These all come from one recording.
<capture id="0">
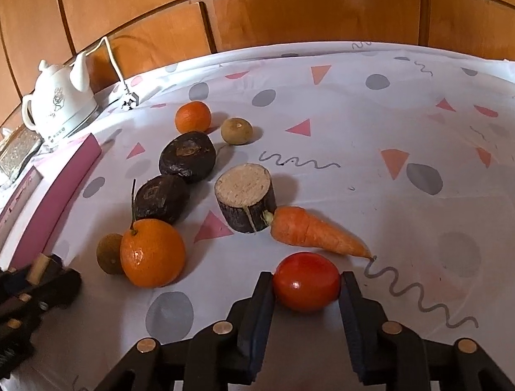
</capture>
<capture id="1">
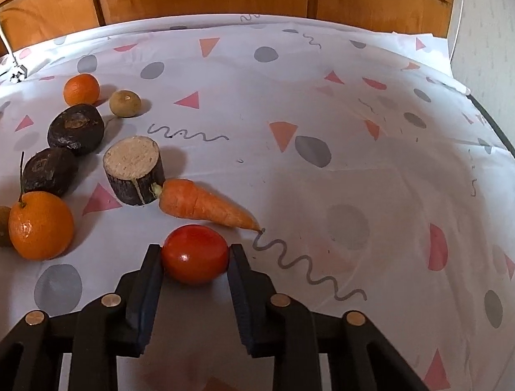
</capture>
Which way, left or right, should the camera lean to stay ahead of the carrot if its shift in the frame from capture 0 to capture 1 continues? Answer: Left.
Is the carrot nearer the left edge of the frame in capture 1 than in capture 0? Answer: Yes.
